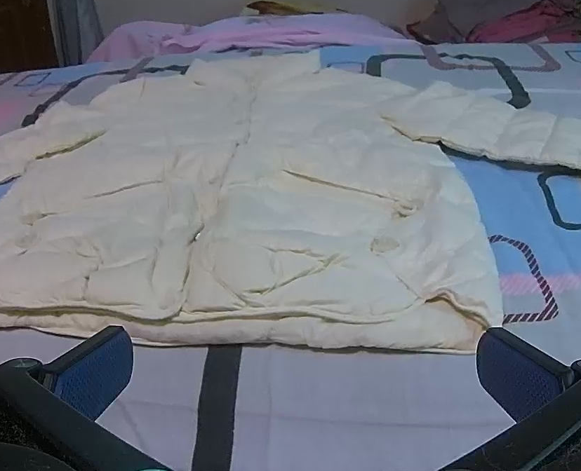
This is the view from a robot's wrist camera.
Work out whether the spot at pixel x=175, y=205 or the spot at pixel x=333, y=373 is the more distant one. The spot at pixel x=175, y=205.
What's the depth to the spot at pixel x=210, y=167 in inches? 21.7 inches.
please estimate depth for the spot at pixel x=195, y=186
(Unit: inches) 20.9 inches.
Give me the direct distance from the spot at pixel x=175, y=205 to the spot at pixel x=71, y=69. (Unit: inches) 27.1 inches.
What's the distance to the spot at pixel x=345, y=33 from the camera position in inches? 44.5 inches.
